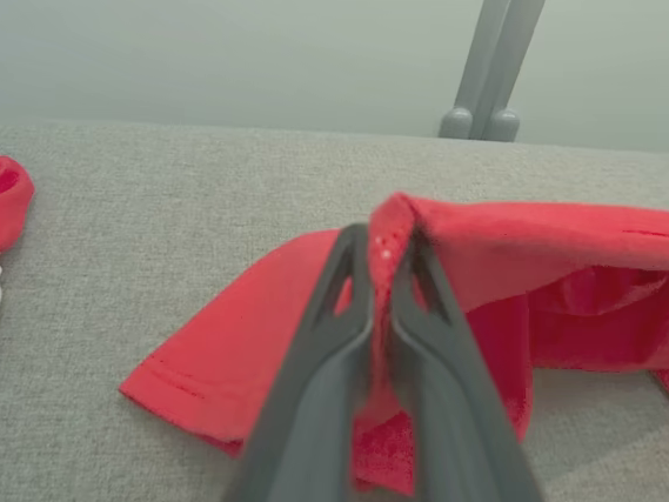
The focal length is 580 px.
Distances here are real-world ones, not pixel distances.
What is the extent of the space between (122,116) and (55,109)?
0.07m

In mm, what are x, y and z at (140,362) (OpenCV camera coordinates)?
(-78, 45, 239)

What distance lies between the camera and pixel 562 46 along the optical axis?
0.68 m

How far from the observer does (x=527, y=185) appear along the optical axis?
383 mm

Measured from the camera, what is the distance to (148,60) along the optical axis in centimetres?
63.4

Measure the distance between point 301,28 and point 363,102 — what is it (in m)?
0.12

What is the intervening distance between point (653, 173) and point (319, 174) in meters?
0.27

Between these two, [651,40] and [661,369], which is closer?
[661,369]

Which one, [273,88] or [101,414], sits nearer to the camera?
[101,414]

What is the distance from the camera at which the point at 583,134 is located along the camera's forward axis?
2.530 ft

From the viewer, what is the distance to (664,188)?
1.330 feet

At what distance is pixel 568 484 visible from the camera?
0.740ft

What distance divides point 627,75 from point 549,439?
2.079 feet

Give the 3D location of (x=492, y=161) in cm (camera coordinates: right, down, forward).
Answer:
(11.4, -6.5, 40.6)

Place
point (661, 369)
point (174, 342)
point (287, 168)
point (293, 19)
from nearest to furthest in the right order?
point (174, 342)
point (661, 369)
point (287, 168)
point (293, 19)

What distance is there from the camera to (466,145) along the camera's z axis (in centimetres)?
43.0

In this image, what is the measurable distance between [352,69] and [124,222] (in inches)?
17.21

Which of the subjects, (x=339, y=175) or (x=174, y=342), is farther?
(x=339, y=175)

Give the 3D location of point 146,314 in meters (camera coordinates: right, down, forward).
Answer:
(-0.084, 0.028, 0.262)

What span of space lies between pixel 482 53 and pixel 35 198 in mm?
541

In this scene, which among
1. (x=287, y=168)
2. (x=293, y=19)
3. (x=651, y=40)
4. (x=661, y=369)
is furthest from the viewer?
(x=651, y=40)

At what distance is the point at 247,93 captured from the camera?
675 millimetres

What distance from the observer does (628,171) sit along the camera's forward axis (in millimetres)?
426
